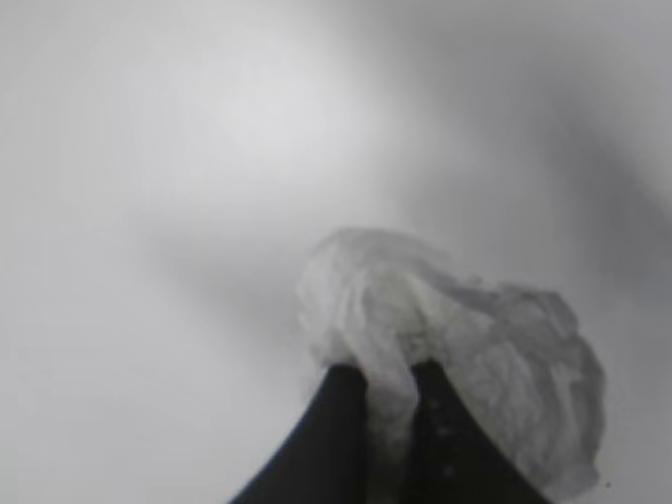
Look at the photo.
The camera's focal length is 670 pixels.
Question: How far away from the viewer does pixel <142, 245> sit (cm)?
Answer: 15.6 centimetres

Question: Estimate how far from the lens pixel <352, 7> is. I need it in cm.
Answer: 14.4 centimetres

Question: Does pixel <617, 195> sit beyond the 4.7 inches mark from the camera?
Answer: yes

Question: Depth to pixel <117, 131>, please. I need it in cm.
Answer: 15.0 centimetres

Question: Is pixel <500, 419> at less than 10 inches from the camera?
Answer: yes

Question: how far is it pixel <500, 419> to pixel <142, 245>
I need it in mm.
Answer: 87 millimetres

